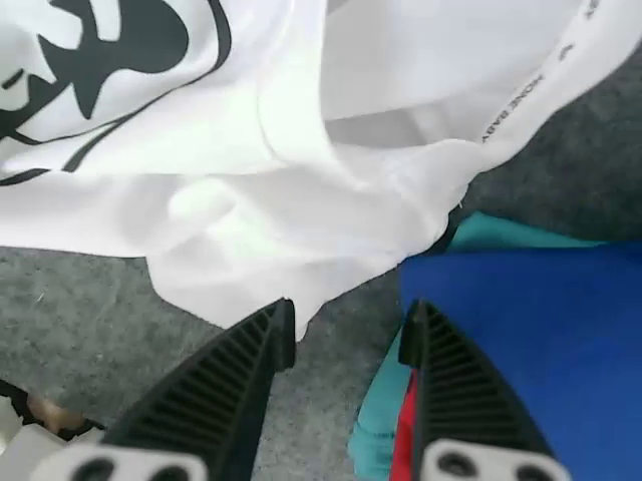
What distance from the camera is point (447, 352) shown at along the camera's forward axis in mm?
106

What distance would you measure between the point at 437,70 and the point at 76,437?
0.885 feet

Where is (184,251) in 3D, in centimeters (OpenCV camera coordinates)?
(-6.5, 0.4, 20.2)

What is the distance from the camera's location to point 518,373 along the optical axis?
0.166m

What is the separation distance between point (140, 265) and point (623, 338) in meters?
0.192

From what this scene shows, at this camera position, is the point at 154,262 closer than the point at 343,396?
Yes

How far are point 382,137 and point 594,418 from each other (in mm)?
128

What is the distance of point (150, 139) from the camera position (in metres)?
0.178

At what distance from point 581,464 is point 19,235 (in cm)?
24.9

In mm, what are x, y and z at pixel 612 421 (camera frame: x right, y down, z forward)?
(99, 63, 159)

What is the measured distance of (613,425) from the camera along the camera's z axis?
159 mm

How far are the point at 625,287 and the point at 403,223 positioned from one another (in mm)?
81

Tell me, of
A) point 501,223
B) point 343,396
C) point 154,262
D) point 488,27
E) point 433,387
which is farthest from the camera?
point 343,396

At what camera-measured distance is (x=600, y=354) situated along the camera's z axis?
15.4 centimetres

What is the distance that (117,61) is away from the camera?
167 millimetres

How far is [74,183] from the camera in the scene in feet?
0.621

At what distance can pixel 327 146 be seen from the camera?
6.77 inches

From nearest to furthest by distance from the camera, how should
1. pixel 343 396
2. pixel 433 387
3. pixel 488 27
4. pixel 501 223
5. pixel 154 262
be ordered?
pixel 433 387 → pixel 488 27 → pixel 501 223 → pixel 154 262 → pixel 343 396

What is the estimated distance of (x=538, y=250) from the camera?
0.157 metres

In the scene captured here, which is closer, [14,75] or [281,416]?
[14,75]

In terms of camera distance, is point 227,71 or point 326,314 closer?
point 227,71

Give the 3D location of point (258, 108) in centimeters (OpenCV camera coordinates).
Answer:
(-2.7, -5.0, 17.0)

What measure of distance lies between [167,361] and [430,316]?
0.160 meters
